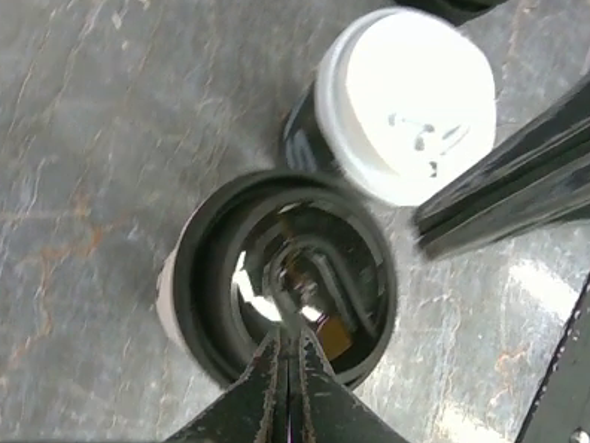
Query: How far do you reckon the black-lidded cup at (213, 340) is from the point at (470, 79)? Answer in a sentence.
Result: The Euclidean distance from the black-lidded cup at (213, 340) to the point at (470, 79) measures 17.0 centimetres.
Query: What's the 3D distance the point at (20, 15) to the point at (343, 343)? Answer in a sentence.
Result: A straight line from the point at (20, 15) to the point at (343, 343) would be 22.8 centimetres long.
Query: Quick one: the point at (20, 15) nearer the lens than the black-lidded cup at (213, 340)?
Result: no
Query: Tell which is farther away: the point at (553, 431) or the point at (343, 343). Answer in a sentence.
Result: For the point at (553, 431) versus the point at (343, 343), the deeper object is the point at (553, 431).
